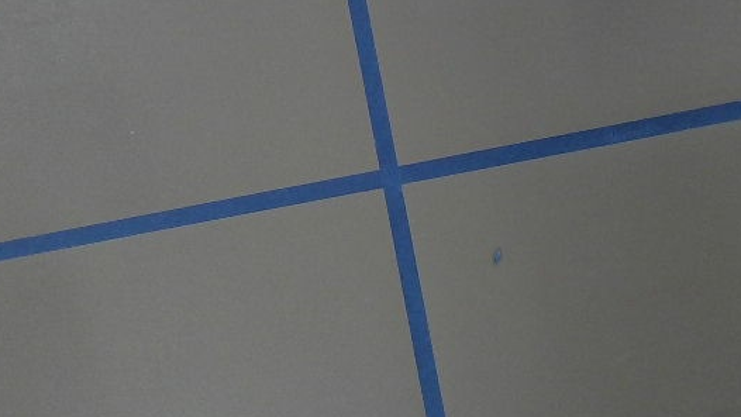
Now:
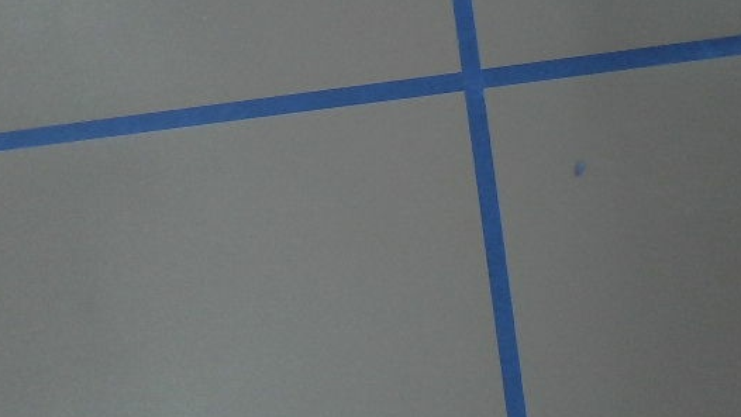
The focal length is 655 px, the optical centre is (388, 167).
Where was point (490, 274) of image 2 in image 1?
[419, 364]
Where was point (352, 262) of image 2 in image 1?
[285, 361]
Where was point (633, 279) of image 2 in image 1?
[557, 362]
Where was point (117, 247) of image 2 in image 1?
[57, 358]
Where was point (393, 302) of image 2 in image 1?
[327, 397]
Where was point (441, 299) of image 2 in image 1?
[373, 392]
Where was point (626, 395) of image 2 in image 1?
out of view
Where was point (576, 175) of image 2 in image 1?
[495, 263]
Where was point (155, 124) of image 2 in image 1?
[89, 237]
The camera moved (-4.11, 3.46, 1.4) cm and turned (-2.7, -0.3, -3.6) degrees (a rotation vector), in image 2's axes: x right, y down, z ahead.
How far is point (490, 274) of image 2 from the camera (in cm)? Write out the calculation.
Same point in image 1: (419, 364)
Lens distortion: small
Corrected for the turn = (419, 364) rotated by (2.7, 0.3, 3.6) degrees = (411, 332)
Parallax in x = 411 - 490 = -79 px
Pixels from centre = 411 - 388 = 23 px
Depth = (focal length * move right - pixels from centre * move ahead) / parallax = (655 * (-4.11) - 23 * 1.4) / (-79) = (-2692.05 - 32.2) / (-79) = -2724.25 / (-79) = 34.5 cm
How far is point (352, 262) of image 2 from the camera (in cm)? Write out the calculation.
Same point in image 1: (285, 361)
Lens distortion: small
Corrected for the turn = (285, 361) rotated by (2.7, 0.3, 3.6) degrees = (279, 321)
Parallax in x = 279 - 352 = -73 px
Pixels from centre = 279 - 388 = -109 px
Depth = (focal length * move right - pixels from centre * move ahead) / parallax = (655 * (-4.11) - (-109) * 1.4) / (-73) = (-2692.05 - (-152.6)) / (-73) = -2539.45 / (-73) = 34.8 cm
